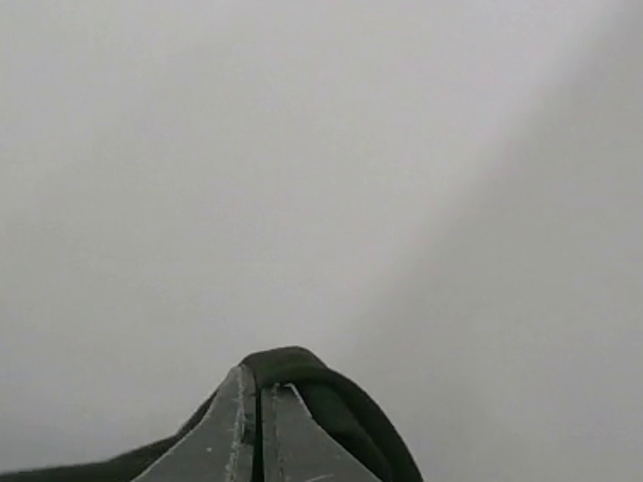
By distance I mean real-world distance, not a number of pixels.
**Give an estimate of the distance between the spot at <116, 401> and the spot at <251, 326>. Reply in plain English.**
From the spot at <116, 401> to the spot at <251, 326> it is 83 mm.

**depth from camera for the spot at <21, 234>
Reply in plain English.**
The camera is separated from the spot at <21, 234> by 326 mm.

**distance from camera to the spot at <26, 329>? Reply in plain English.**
From the lens, the spot at <26, 329> is about 331 mm away.

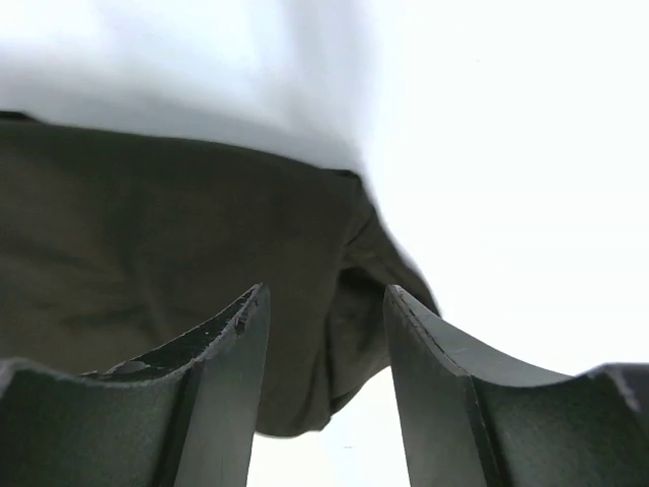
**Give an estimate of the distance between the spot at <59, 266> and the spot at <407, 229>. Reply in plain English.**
From the spot at <59, 266> to the spot at <407, 229> it is 174 mm.

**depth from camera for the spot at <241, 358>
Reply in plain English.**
The camera is separated from the spot at <241, 358> by 102 mm.

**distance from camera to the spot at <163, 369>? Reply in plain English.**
From the lens, the spot at <163, 369> is about 72 mm away.

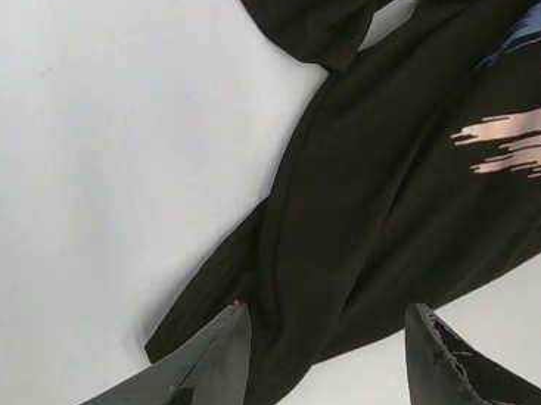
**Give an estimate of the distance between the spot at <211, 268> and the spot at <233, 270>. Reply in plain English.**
From the spot at <211, 268> to the spot at <233, 270> it is 13 mm.

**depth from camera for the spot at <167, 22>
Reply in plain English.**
The camera is separated from the spot at <167, 22> by 370 mm.

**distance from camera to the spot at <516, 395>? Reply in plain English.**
From the lens, the spot at <516, 395> is about 83 mm away.

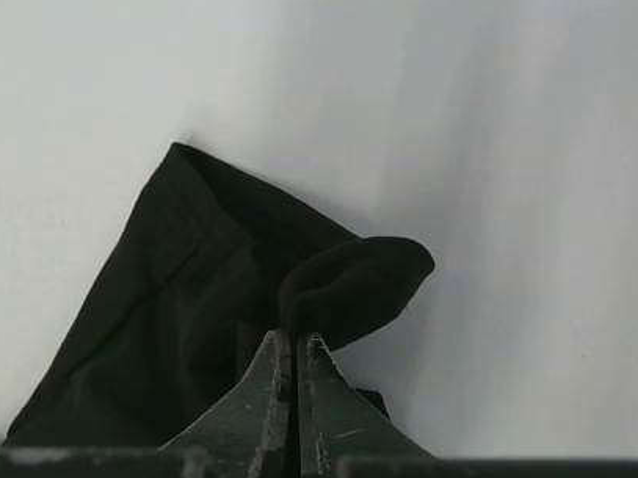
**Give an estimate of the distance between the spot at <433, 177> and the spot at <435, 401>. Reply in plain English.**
From the spot at <433, 177> to the spot at <435, 401> it is 71 mm.

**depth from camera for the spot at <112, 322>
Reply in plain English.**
The camera is separated from the spot at <112, 322> by 215 mm.

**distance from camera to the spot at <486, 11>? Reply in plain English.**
From the lens, the spot at <486, 11> is about 196 mm away.

